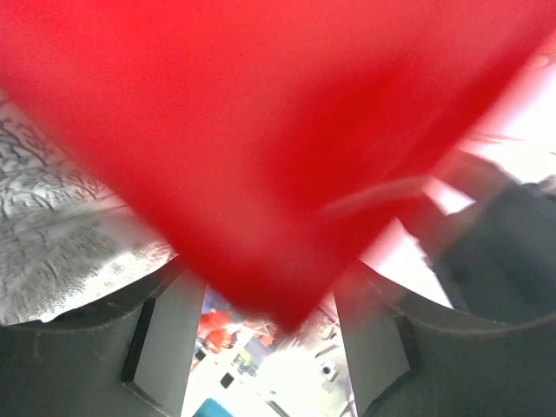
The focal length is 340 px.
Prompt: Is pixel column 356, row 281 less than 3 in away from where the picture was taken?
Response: nope

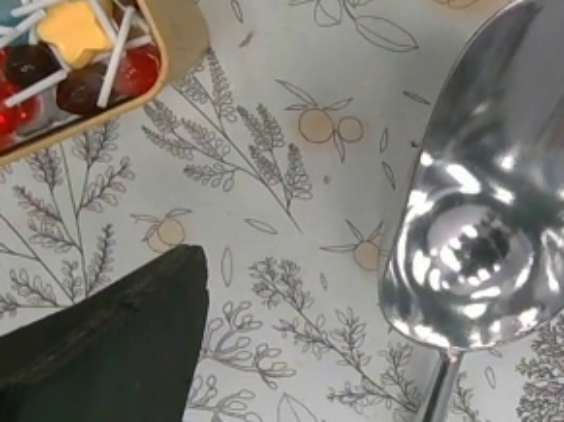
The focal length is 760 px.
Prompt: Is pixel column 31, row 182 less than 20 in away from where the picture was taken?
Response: yep

